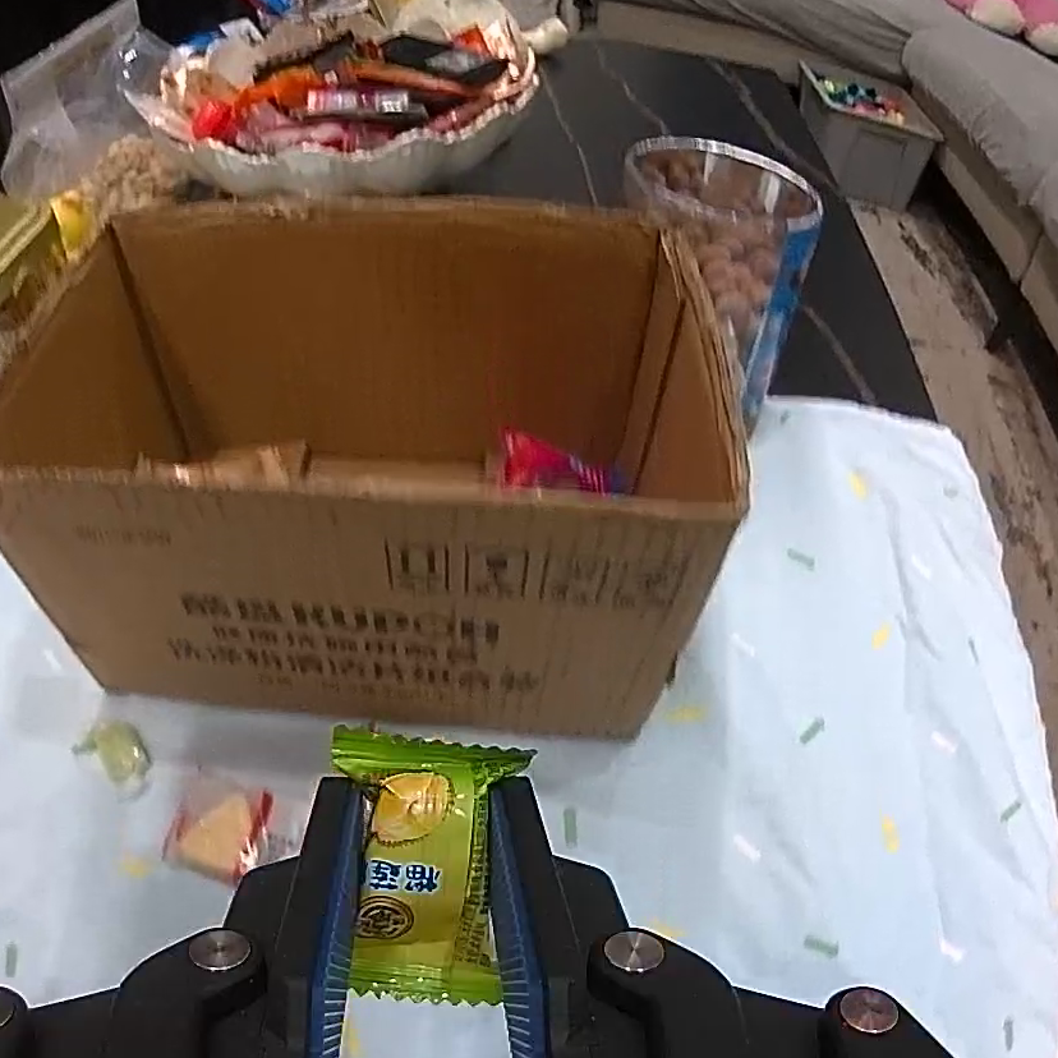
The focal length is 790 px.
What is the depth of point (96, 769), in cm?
31.0
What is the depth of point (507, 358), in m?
0.33
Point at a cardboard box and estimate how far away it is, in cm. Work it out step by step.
Pixel: (386, 335)
Endpoints: (333, 715), (378, 202)
Apparent span = sqrt((378 - 333)^2 + (715 - 202)^2) = 515 px
Real span ≈ 20.0 cm
Distance = focal length * real span / apparent span = 790 * 20.0 / 515 = 30.7 cm
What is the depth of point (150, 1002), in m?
0.07
